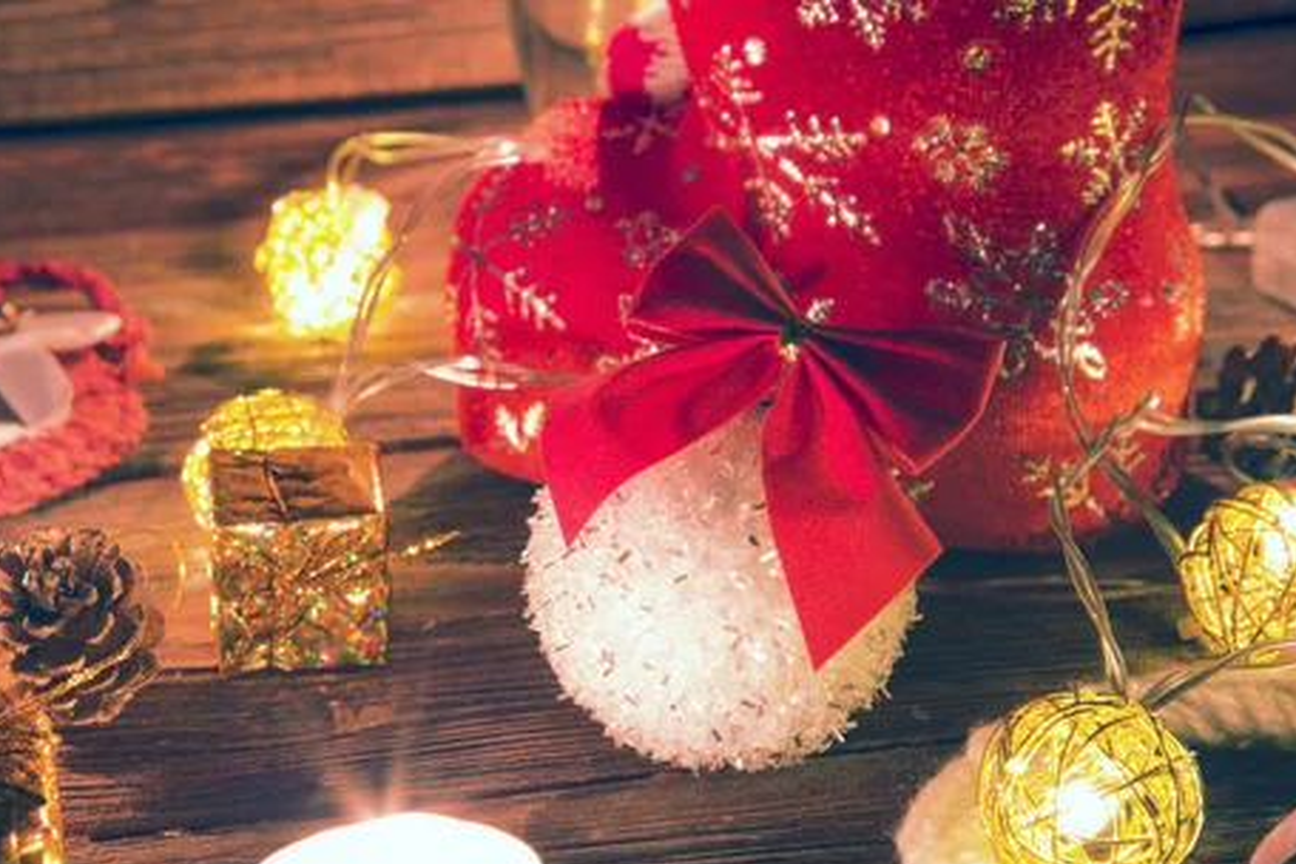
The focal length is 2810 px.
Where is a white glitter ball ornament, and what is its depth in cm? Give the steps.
Position in the image: (697, 618)
Opposite edges: (541, 490), (839, 734)
Apparent size = √((839 − 541)² + (734 − 490)²) = 385 px
True size ≈ 5.4 cm
Depth = focal length × true size / apparent size = 2810 × 5.4 / 385 = 39.4 cm
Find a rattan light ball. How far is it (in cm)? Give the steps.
Position in the image: (1089, 800)
Opposite edges: (987, 746), (1189, 851)
Apparent size = √((1189 − 987)² + (851 − 746)²) = 228 px
True size ≈ 3.0 cm
Depth = focal length × true size / apparent size = 2810 × 3.0 / 228 = 37.0 cm
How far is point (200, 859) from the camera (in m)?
0.40
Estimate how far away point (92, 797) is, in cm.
41.9
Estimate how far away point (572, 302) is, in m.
0.47
